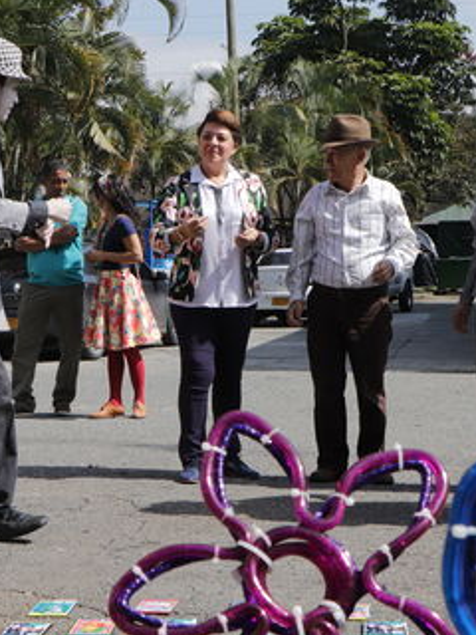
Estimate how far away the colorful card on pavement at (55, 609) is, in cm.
443.8
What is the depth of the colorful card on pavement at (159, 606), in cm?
448.4
